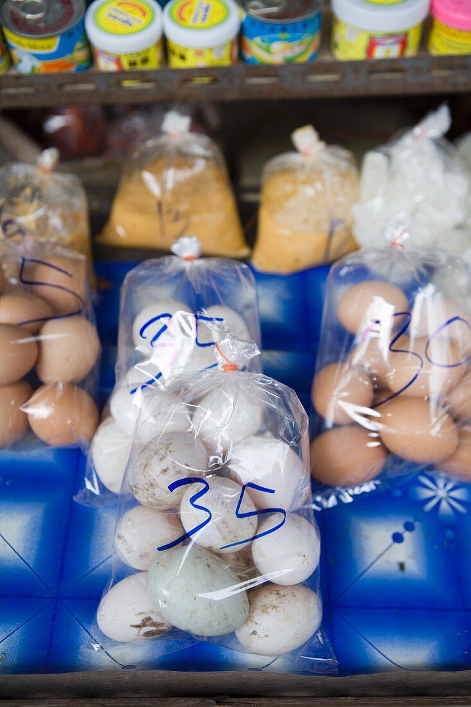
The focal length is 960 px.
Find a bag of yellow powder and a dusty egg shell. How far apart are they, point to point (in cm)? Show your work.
Bag of yellow powder: at (176, 196), depth ≈ 84.5 cm
Dusty egg shell: at (197, 592), depth ≈ 57.4 cm
Difference in the image plane ≈ 28.2 cm
Depth difference = 84.5 − 57.4 = 27.1 cm
Total distance = √(difference in the image plane² + depth difference²) = √(28.2² + 27.1²) = 39.1 cm
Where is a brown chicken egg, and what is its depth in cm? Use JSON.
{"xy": [418, 430], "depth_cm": 67.9}
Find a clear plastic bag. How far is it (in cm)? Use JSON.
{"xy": [218, 522], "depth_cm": 59.0}
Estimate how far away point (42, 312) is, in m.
0.713
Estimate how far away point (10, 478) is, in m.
0.704
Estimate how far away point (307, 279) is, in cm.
85.8
